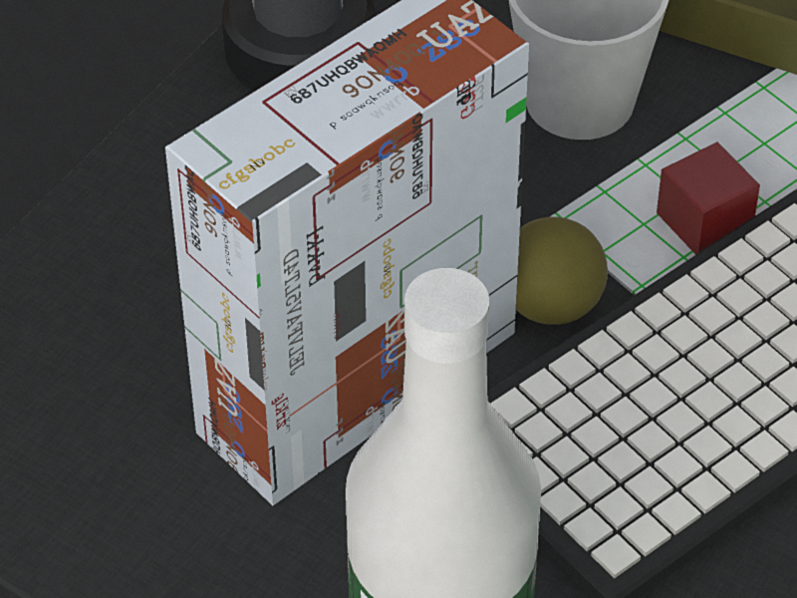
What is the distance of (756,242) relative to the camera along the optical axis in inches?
50.35

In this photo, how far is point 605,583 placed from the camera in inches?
45.32

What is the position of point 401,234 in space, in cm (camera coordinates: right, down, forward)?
(0.2, -2.9, 113.1)

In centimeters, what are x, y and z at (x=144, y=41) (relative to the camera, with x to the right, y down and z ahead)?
(-22.9, -23.2, 226.7)

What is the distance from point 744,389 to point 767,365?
0.063ft

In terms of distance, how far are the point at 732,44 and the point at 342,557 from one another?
0.393 m

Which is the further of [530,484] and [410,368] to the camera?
[530,484]

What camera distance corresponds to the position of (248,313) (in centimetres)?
109.6

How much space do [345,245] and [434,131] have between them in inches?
2.51

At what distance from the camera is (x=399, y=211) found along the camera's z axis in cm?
111.8

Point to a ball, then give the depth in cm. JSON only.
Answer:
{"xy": [559, 270], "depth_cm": 123.0}

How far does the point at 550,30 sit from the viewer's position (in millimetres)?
1365

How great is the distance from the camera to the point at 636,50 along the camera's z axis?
4.253 ft

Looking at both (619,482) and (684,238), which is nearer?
(619,482)

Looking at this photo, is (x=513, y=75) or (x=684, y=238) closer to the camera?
(x=513, y=75)

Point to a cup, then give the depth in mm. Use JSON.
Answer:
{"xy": [586, 71], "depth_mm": 1299}

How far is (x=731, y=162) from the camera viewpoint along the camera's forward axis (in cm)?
128.8

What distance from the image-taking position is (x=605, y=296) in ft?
4.205

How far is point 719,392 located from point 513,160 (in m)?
0.160
